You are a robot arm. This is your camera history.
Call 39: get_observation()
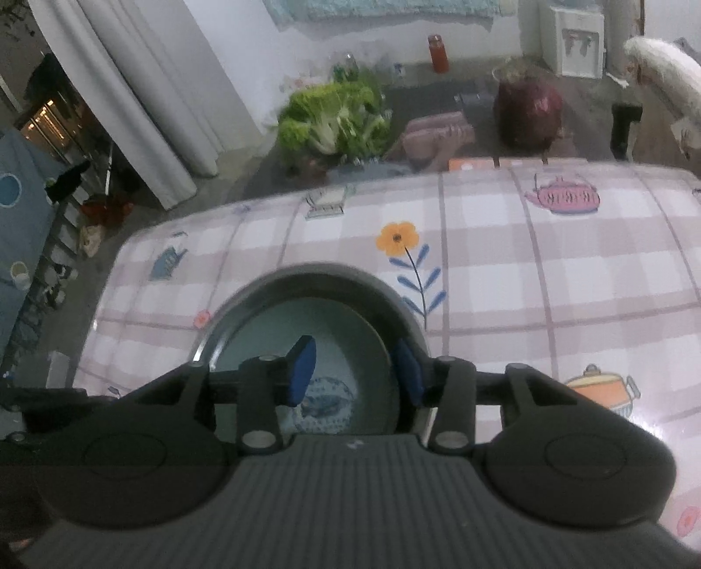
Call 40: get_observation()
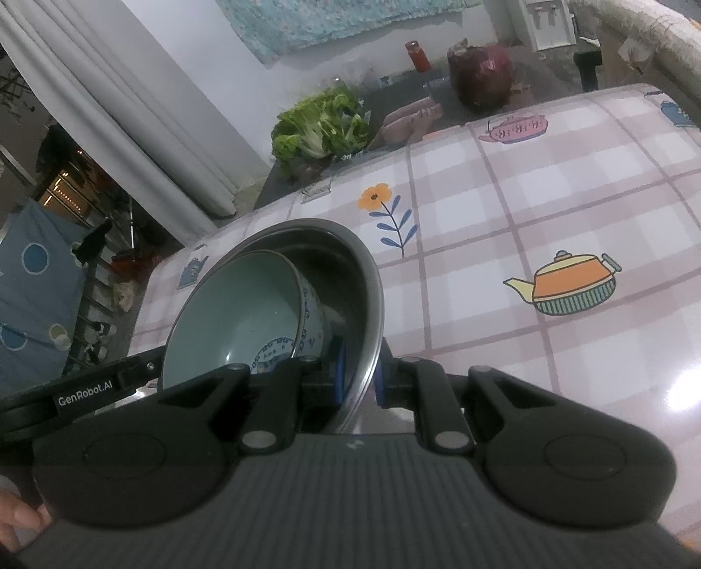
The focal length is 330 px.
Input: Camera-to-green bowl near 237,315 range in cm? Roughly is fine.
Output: Somewhere near 19 centimeters.
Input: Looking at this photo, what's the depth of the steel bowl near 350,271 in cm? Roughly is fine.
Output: Around 16 centimeters.
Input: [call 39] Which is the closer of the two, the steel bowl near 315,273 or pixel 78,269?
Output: the steel bowl near 315,273
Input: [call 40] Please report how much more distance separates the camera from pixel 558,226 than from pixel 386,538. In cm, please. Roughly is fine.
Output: 16 centimeters.
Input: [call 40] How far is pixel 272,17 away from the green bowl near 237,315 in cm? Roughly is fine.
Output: Roughly 186 centimeters.
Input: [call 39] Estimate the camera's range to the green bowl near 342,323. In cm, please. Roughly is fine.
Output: Depth: 17 centimeters.
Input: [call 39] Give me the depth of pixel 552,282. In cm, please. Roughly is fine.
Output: Roughly 21 centimeters from the viewpoint.
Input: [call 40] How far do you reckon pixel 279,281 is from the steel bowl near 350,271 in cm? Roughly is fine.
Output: Approximately 5 centimeters.
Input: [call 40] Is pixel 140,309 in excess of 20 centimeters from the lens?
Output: yes
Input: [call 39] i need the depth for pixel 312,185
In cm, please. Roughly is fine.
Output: Estimated at 44 centimeters.
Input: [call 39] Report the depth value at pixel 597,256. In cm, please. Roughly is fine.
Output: Its depth is about 20 centimeters.
